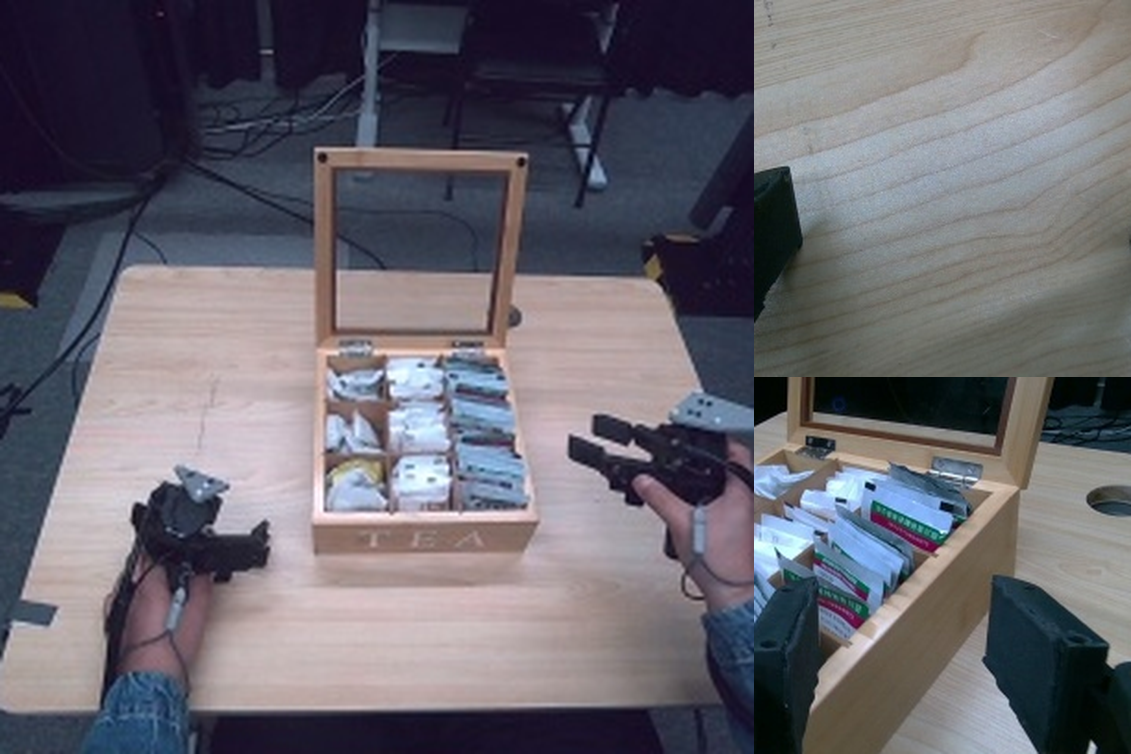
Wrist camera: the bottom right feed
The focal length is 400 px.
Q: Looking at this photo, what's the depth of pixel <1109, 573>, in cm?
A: 30.5 cm
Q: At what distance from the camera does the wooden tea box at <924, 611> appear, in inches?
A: 7.9 in
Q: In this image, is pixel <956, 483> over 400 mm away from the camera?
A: no
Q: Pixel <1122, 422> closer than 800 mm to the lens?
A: no
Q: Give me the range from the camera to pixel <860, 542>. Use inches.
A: 8.3 in
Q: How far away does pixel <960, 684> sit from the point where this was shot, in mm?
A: 240 mm
